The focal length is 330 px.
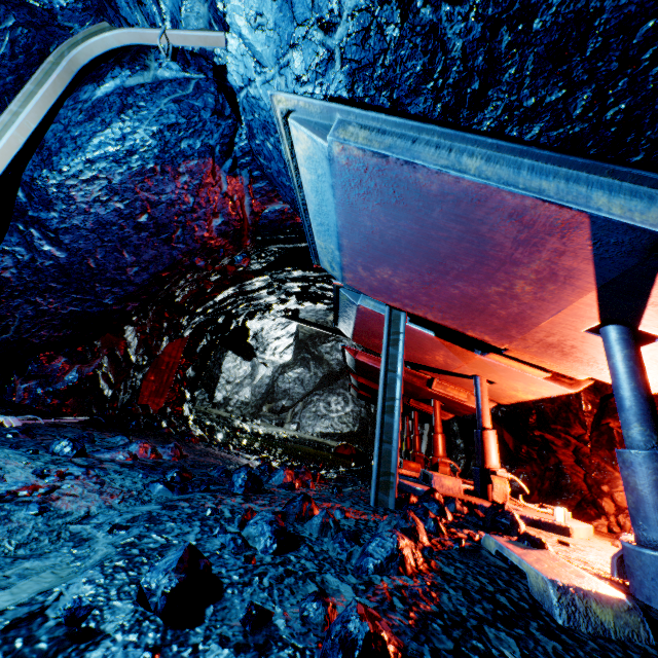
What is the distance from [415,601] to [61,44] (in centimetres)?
487

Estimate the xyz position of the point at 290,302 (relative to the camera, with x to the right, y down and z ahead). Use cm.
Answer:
(-108, -74, 926)

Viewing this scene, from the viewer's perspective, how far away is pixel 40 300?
3775 millimetres

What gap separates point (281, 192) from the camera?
10.2 ft

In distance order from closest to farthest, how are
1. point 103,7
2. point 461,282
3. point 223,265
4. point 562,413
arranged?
1. point 461,282
2. point 103,7
3. point 223,265
4. point 562,413

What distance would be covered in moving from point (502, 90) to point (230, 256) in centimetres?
375

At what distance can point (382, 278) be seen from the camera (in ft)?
8.77

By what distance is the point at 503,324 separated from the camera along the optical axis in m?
2.49

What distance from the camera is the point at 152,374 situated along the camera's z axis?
279 inches

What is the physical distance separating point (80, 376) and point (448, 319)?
4.86m

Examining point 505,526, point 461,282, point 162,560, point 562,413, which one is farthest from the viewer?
point 562,413

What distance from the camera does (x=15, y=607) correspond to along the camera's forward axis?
3.01ft

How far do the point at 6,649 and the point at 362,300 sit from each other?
3.60 meters

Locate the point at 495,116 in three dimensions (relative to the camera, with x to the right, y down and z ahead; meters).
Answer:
(0.74, -0.95, 1.47)

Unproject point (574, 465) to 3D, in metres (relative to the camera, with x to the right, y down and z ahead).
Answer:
(4.48, 2.49, 6.01)

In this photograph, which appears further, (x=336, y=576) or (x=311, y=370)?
(x=311, y=370)

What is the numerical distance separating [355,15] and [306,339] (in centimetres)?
1849

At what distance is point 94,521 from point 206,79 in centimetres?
368

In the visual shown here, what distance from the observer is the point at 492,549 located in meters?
1.90

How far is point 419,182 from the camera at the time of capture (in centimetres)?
161

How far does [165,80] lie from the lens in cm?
310

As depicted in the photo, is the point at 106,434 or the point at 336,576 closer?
the point at 336,576

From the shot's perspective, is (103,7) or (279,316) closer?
(103,7)
